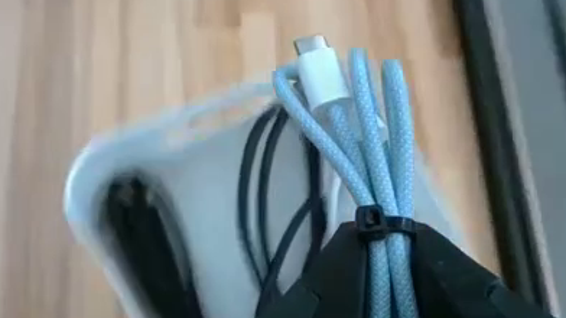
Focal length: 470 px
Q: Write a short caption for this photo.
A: A black gripper holds a bundled light blue cable above a white container with black cords inside.
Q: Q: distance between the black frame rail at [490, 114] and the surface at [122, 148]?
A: 23.4 cm
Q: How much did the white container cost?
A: Can't tell from the photo.
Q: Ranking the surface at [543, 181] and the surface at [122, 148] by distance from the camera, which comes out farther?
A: the surface at [543, 181]
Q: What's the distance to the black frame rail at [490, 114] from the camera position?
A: 31.1 cm
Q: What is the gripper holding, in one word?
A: Cable
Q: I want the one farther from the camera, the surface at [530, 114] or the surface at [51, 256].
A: the surface at [530, 114]
